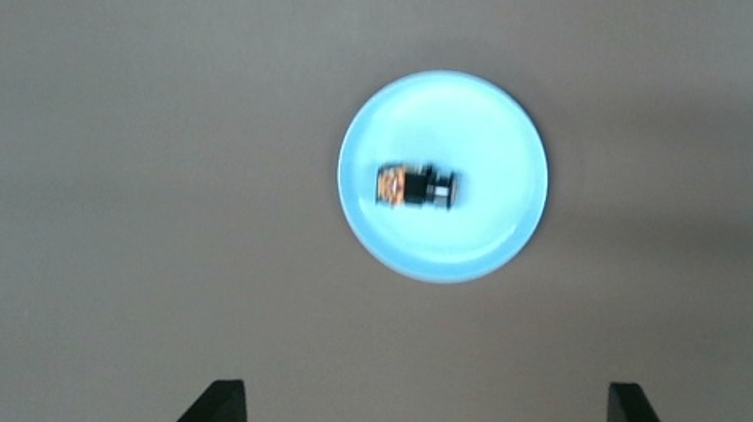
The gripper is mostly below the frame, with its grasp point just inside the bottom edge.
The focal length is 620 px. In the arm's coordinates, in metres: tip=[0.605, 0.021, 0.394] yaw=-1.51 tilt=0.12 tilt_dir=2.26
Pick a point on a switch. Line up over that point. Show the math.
Switch: pixel (416, 187)
Spot straight below the gripper: (495, 186)
Gap right in the picture ≈ -0.067 m
Gap up in the picture ≈ 0.003 m
Picture right, in the arm's axes = (cos(yaw), sin(yaw)) = (cos(-1.51), sin(-1.51)) = (0.061, -0.998)
Picture up, in the arm's axes = (-sin(yaw), cos(yaw)) = (0.998, 0.061)
Move = gap right × picture right + gap up × picture up = -0.067 × (0.061, -0.998) + 0.003 × (0.998, 0.061) = (-0.001, 0.067) m
New position = tip + move = (0.605, 0.021) + (-0.001, 0.067) = (0.604, 0.088) m
Distance to move = √((-0.001)² + 0.067²) = 0.067 m
Lined up to begin with (within 0.02 m)? 0.067 ≥ 0.02, so no
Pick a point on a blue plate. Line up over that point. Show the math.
Blue plate: pixel (492, 131)
Spot straight below the gripper: (495, 186)
Gap right in the picture ≈ -0.002 m
Gap up in the picture ≈ 0.048 m
Picture right, in the arm's axes = (cos(yaw), sin(yaw)) = (cos(-1.51), sin(-1.51)) = (0.061, -0.998)
Picture up, in the arm's axes = (-sin(yaw), cos(yaw)) = (0.998, 0.061)
Move = gap right × picture right + gap up × picture up = -0.002 × (0.061, -0.998) + 0.048 × (0.998, 0.061) = (0.048, 0.005) m
New position = tip + move = (0.605, 0.021) + (0.048, 0.005) = (0.653, 0.026) m
Distance to move = √(0.048² + 0.005²) = 0.048 m
Lined up to begin with (within 0.02 m)? 0.048 ≥ 0.02, so no
